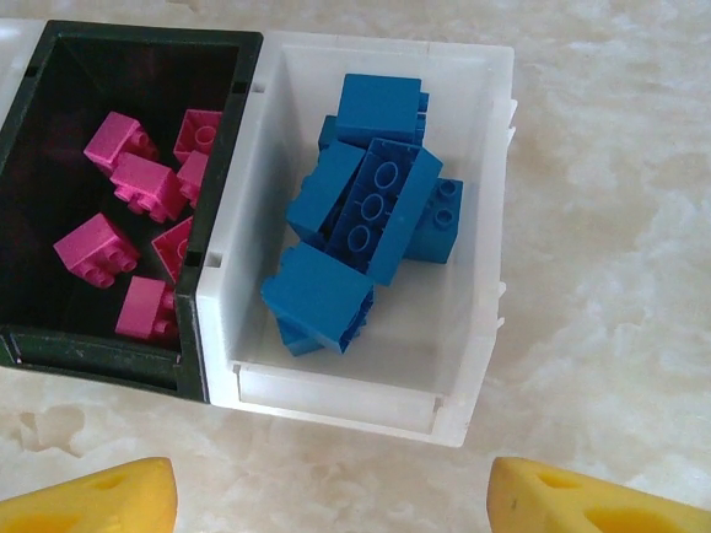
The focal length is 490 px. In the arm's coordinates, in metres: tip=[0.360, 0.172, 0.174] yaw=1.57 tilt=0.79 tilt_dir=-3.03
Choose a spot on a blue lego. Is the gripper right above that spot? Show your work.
Blue lego: pixel (384, 107)
Spot straight below the gripper: (368, 474)
Offset right in the image ≈ 0.017 m
Offset up in the image ≈ 0.167 m
Image right, in the arm's axes = (cos(yaw), sin(yaw)) = (cos(1.57), sin(1.57)) = (0.001, 1.000)
Image up, in the arm's axes = (-sin(yaw), cos(yaw)) = (-1.000, 0.001)
Move = offset right × image right + offset up × image up = 0.017 × (0.001, 1.000) + 0.167 × (-1.000, 0.001) = (-0.167, 0.017) m
Goal = tip + move = (0.360, 0.172) + (-0.167, 0.017) = (0.193, 0.189) m
Length of the move = √((-0.167)² + 0.017²) = 0.168 m
Lined up (within 0.02 m)? 0.168 ≥ 0.02, so no
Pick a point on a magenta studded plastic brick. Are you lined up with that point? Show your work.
Magenta studded plastic brick: pixel (96, 251)
Spot straight below the gripper: (368, 474)
Offset right in the image ≈ -0.141 m
Offset up in the image ≈ 0.115 m
Image right, in the arm's axes = (cos(yaw), sin(yaw)) = (cos(1.57), sin(1.57)) = (0.001, 1.000)
Image up, in the arm's axes = (-sin(yaw), cos(yaw)) = (-1.000, 0.001)
Move = offset right × image right + offset up × image up = -0.141 × (0.001, 1.000) + 0.115 × (-1.000, 0.001) = (-0.115, -0.141) m
Goal = tip + move = (0.360, 0.172) + (-0.115, -0.141) = (0.245, 0.031) m
Length of the move = √((-0.115)² + (-0.141)²) = 0.182 m
Lined up (within 0.02 m)? 0.182 ≥ 0.02, so no
